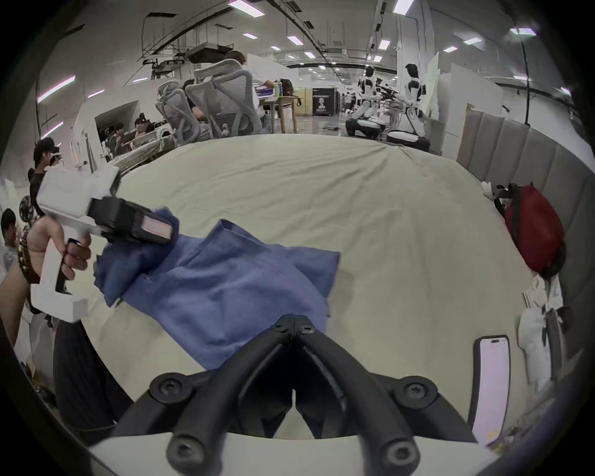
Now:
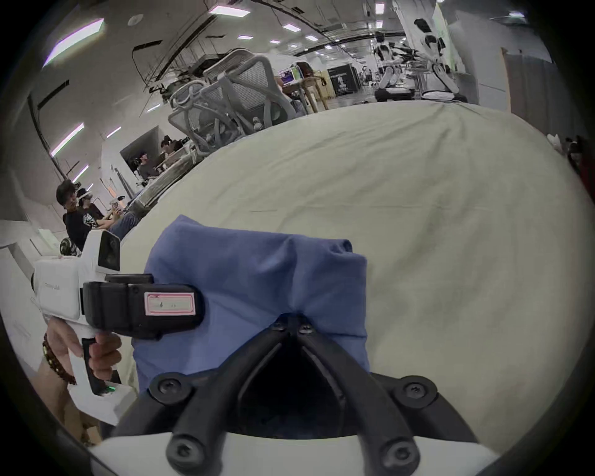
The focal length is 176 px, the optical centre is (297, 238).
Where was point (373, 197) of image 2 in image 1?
[264, 210]
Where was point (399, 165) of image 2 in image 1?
[295, 192]
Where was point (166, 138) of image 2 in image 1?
[141, 116]
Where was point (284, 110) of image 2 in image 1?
[252, 124]
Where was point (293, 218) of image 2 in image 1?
[216, 215]
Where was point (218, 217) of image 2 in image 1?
[172, 207]
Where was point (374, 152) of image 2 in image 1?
[286, 180]
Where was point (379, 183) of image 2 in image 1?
[273, 202]
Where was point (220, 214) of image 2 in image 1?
[174, 205]
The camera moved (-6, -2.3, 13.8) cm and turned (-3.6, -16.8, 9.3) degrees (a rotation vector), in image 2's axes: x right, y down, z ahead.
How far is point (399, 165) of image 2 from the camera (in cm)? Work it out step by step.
Same point in image 1: (295, 192)
Lens distortion: too large to triangulate
Depth by eye ~ 20.7 cm
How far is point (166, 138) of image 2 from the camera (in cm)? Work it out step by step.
Same point in image 1: (141, 116)
Lens distortion: too large to triangulate
Depth by eye ~ 406.7 cm
